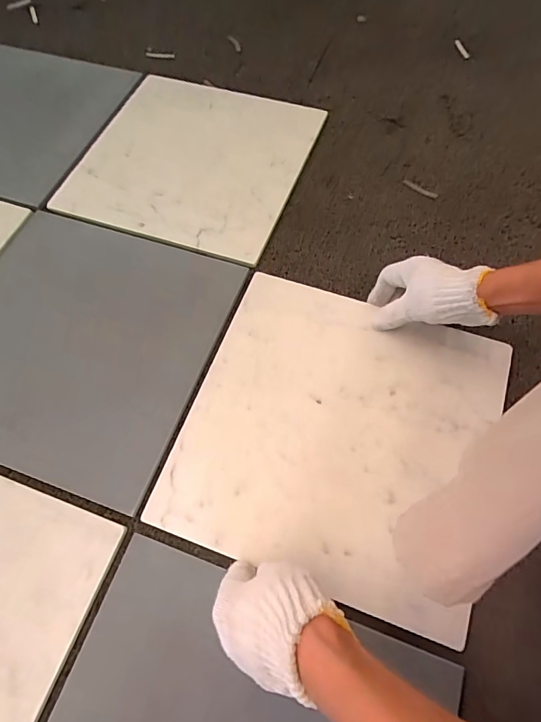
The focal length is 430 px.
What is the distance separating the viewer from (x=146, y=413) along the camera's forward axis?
0.471 metres

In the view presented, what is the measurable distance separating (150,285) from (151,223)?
0.330ft

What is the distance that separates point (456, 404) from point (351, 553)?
0.188 metres

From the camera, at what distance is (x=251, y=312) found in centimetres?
51.1

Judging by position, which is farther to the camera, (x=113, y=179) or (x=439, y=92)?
(x=439, y=92)

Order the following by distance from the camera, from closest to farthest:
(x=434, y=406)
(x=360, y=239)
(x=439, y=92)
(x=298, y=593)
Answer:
(x=298, y=593), (x=434, y=406), (x=360, y=239), (x=439, y=92)

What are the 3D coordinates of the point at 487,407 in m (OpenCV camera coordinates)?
(0.227, 0.049, 0.453)

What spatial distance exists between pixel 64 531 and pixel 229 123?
58.3 centimetres

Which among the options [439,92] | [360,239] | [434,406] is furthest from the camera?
[439,92]

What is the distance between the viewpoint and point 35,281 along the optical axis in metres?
0.512

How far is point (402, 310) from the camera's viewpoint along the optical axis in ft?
1.497

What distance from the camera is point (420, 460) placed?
0.429 metres

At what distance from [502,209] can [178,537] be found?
56.6 centimetres

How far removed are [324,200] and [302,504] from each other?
0.411 metres

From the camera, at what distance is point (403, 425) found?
1.467 ft

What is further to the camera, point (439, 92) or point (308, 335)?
point (439, 92)

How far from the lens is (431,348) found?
1.597 feet

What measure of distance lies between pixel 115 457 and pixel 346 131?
56.6cm

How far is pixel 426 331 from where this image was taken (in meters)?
0.491

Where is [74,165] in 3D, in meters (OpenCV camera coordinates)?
(-0.286, -0.285, 0.632)

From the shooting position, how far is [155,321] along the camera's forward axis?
0.522m

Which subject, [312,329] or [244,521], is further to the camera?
[312,329]

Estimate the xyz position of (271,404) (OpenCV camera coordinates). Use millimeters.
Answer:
(1, 46, 460)
